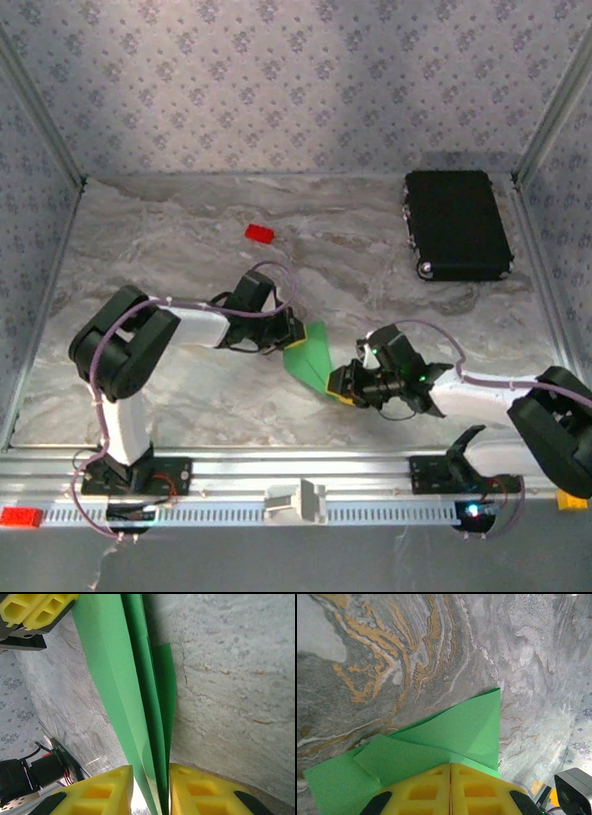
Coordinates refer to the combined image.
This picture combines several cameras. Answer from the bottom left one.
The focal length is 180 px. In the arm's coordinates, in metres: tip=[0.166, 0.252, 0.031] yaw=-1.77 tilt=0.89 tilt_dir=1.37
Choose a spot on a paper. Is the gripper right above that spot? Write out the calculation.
Paper: pixel (115, 686)
Going straight down, the gripper lands at: (150, 771)
Gap right in the picture ≈ -0.050 m
Gap up in the picture ≈ 0.032 m
Picture right, in the arm's axes = (cos(yaw), sin(yaw)) = (cos(-1.77), sin(-1.77)) = (-0.198, -0.980)
Picture up, in the arm's axes = (-sin(yaw), cos(yaw)) = (0.980, -0.198)
Move = gap right × picture right + gap up × picture up = -0.050 × (-0.198, -0.980) + 0.032 × (0.980, -0.198) = (0.041, 0.043) m
New position = tip + move = (0.166, 0.252) + (0.041, 0.043) = (0.207, 0.295) m
Length of the move = √(0.041² + 0.043²) = 0.059 m
Lined up (within 0.02 m)? 0.059 ≥ 0.02, so no
